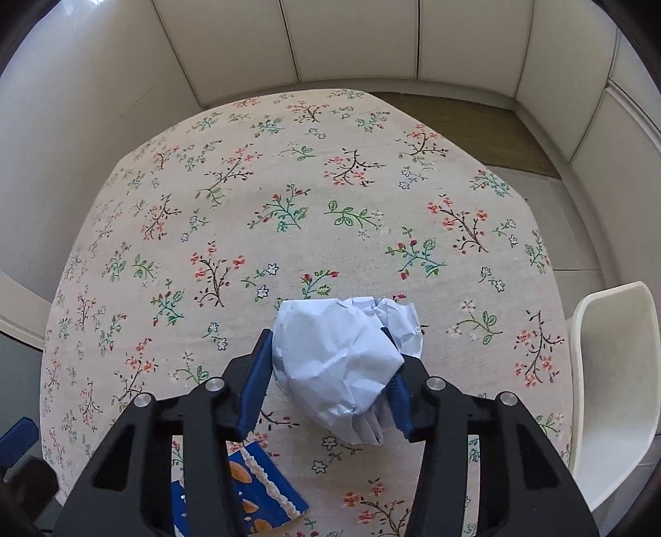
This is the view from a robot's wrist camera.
Estimate depth: the floral tablecloth located at (289, 207). No need to be exact.
Answer: Approximately 206mm
Measure the crumpled white paper ball located at (339, 364) to the spot at (214, 261), straight line. No need to be exact.
Answer: Approximately 150mm
Compute the depth of the crumpled white paper ball located at (339, 364) in camera coordinates. No need to be exact.
Answer: Approximately 87mm
Any idea how far the spot at (354, 80) is from the floral tablecloth located at (289, 207)? No need to be exact.
Answer: Approximately 793mm
If you stretched a string from the spot at (261, 353) straight to the spot at (193, 298), how long would it be? No need to be exact.
Answer: Approximately 117mm
